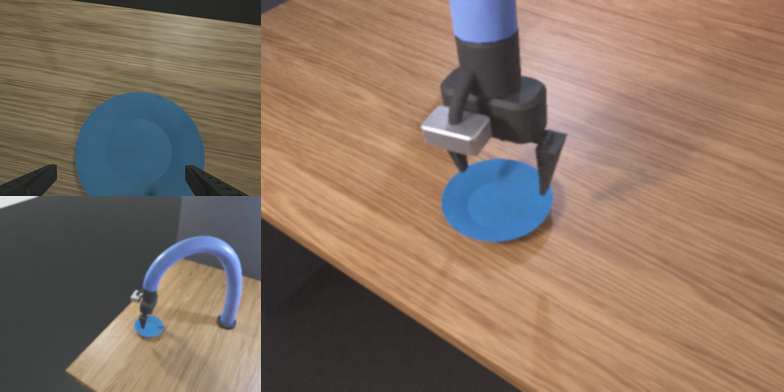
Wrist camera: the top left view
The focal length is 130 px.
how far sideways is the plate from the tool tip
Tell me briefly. Best guess: 1.6 centimeters to the right.
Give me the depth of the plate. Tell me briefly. About 15.8 centimeters.
